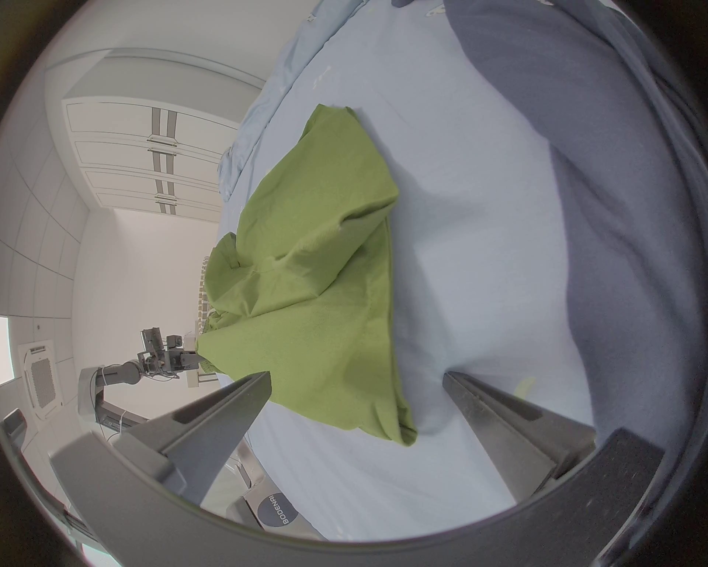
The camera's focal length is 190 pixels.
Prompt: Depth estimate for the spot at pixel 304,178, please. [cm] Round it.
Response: About 16 centimetres

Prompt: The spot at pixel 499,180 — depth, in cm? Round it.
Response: About 6 centimetres

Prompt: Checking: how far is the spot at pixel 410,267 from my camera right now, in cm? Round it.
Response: About 9 centimetres

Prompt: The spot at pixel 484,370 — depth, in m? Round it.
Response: About 0.06 metres

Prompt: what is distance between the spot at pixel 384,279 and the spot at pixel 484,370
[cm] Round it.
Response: About 6 centimetres

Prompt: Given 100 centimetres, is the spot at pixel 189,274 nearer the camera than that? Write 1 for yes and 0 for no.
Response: 0

